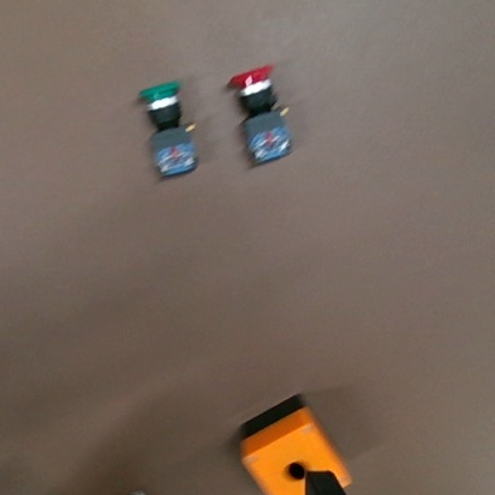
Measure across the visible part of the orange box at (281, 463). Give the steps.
Actual size ≈ 8.0 cm
Endpoints: (256, 480), (325, 435)
Size in pixels = sqrt((325 - 256)^2 + (480 - 435)^2) = 82 px
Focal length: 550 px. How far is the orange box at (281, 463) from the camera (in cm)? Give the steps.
Depth = focal length * actual size / size in pixels = 550 * 8.0 / 82 = 53.7 cm
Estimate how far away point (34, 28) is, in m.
0.490
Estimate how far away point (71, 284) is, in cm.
55.5
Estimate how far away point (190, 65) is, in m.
0.492
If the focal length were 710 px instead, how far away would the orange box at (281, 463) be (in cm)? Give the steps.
Depth = focal length * actual size / size in pixels = 710 * 8.0 / 82 = 69.3 cm
